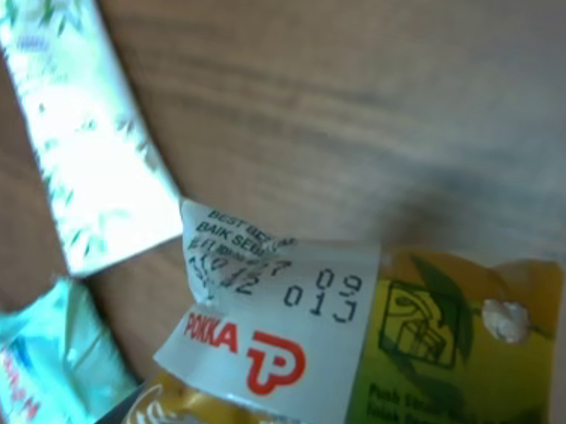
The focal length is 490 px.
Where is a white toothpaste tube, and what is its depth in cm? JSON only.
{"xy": [110, 187], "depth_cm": 25.2}
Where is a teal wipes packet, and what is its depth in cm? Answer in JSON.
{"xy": [61, 380], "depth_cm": 24.2}
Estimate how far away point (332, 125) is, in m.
0.249
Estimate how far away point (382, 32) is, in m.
0.244
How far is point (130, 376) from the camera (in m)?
0.265
